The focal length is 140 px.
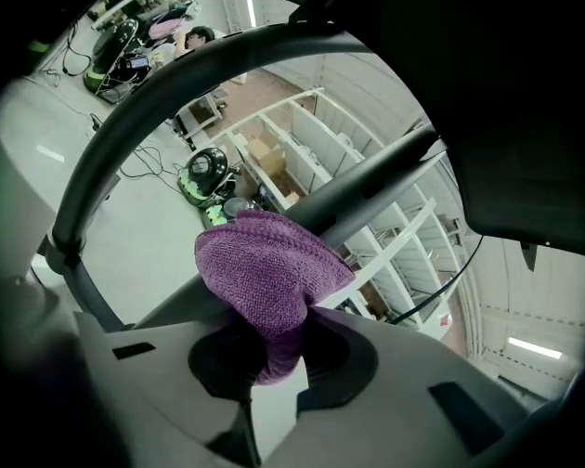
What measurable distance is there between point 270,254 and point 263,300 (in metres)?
0.03

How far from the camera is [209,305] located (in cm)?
9.1

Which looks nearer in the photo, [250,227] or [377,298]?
[250,227]

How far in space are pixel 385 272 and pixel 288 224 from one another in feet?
4.61

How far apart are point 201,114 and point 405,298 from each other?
423.3 centimetres

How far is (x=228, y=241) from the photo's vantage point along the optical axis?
84 millimetres

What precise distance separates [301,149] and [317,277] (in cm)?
139.8

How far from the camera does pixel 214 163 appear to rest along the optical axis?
2.584 feet

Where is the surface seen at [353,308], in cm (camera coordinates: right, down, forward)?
(54.6, 66.7, 111.7)

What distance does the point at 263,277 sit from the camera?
79 millimetres

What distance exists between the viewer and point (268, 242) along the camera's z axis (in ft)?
0.28

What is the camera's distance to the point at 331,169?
1.70m

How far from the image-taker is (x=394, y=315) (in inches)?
56.82

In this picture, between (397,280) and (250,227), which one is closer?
(250,227)

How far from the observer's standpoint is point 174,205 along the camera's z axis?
2.128 feet

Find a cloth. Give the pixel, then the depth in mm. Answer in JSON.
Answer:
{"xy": [268, 270], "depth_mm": 81}

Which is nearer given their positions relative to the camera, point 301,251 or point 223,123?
point 301,251

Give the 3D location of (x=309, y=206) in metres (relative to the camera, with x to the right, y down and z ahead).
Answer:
(0.012, -0.019, 0.098)
